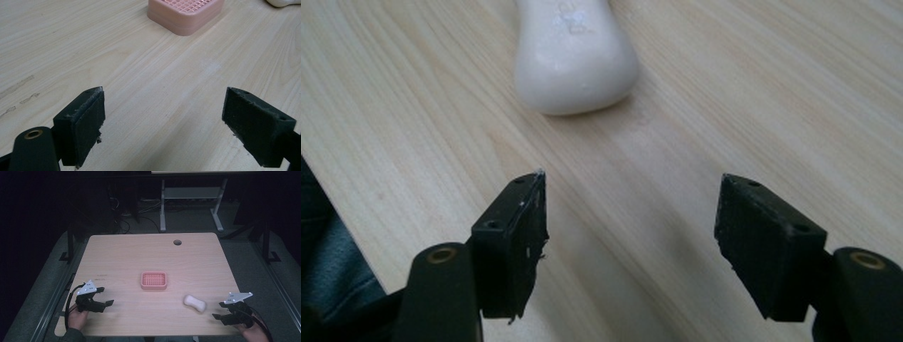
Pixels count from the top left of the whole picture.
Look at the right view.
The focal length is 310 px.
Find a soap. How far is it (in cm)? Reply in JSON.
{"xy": [575, 54], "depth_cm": 11.6}
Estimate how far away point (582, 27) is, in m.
0.118
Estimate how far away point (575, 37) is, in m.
0.117
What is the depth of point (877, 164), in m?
0.135
